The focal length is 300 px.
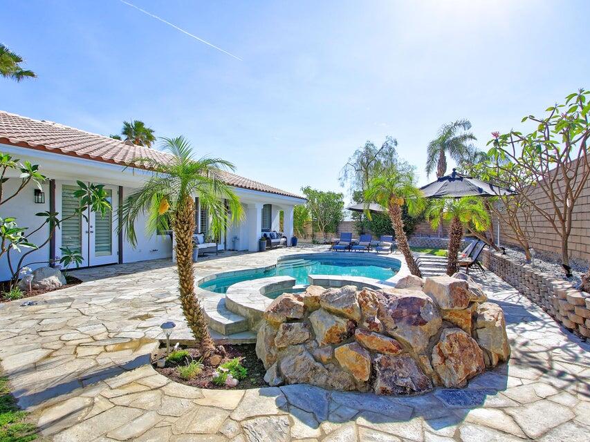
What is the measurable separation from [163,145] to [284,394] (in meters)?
3.80

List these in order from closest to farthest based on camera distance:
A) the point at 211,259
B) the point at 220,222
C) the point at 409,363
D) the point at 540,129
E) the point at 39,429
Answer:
the point at 39,429, the point at 409,363, the point at 220,222, the point at 540,129, the point at 211,259

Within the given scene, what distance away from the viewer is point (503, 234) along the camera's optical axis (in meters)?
15.8

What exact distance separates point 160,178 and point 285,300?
2.57 meters

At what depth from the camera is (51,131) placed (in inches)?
462

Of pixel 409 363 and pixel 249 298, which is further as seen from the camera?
pixel 249 298

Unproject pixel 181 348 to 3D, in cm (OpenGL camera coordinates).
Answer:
(-186, -209, -496)

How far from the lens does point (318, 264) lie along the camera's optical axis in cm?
1644

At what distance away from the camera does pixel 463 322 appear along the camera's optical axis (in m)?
4.16

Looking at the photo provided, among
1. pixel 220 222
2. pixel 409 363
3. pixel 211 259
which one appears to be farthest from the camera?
pixel 211 259

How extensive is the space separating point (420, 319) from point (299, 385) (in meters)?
1.80

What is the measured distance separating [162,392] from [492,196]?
10703 mm

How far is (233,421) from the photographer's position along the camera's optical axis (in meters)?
2.97

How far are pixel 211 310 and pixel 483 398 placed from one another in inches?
186

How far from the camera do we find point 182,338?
5.01 metres

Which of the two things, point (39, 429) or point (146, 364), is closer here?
point (39, 429)

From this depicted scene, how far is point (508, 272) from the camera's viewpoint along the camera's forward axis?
31.7ft

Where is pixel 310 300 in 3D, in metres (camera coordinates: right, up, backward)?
(0.24, -1.18, -4.46)

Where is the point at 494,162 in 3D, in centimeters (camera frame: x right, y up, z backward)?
(695, 204, -1040)

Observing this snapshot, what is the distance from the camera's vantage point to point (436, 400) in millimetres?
3374

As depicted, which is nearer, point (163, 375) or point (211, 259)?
point (163, 375)

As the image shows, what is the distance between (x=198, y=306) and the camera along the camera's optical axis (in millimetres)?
4508

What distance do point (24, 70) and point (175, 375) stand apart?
62.7 feet
